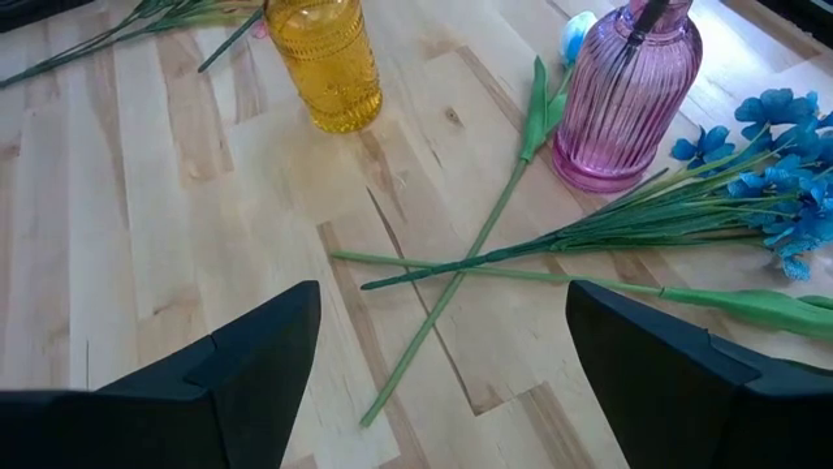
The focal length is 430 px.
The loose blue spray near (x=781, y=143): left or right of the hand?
Right, no doubt.
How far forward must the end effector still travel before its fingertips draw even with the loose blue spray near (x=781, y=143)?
Around 6.5 in forward.
